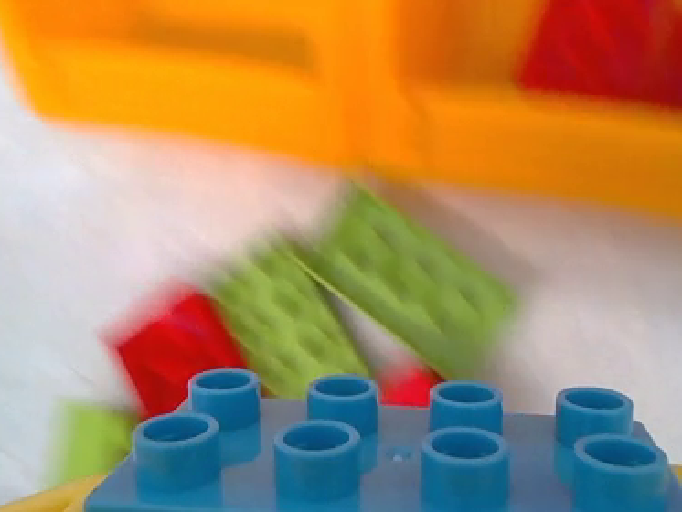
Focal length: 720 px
The spot at pixel [503, 233] closer than 0.4 metres to the lens?
a. Yes b. No
a
Let me know the depth of the spot at pixel [322, 448].
a. 0.03 metres b. 0.02 metres c. 0.05 metres d. 0.08 metres
d
Work out how far the spot at pixel [341, 297] is from the camera's viewpoint.
a. 0.47 metres b. 0.22 metres c. 0.11 metres
b
